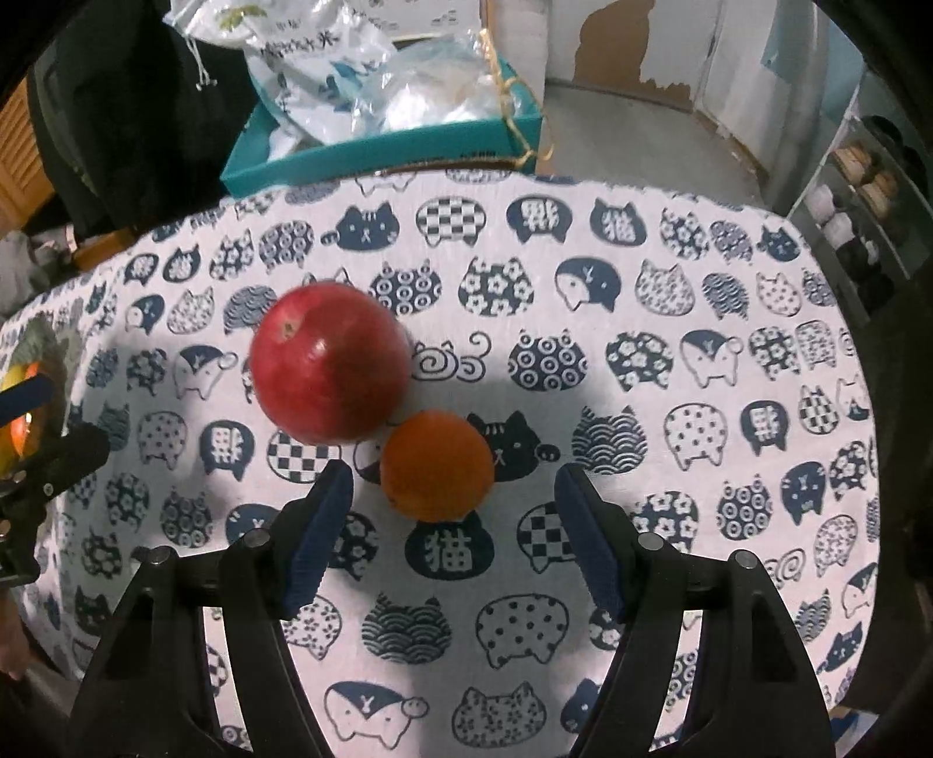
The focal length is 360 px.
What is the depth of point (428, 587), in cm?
14.2
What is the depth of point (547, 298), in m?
0.19
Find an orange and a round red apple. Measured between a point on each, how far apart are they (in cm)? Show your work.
Orange: pixel (435, 469), depth: about 12.5 cm
Round red apple: pixel (328, 354), depth: about 12.2 cm
Gap in the image plane: about 5.6 cm
Depth gap = 12.5 - 12.2 = 0.3 cm
Straight-line distance = sqrt(gap in the image plane^2 + depth gap^2) = sqrt(5.6^2 + 0.3^2) = 5.6 cm
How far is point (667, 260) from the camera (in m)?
0.19
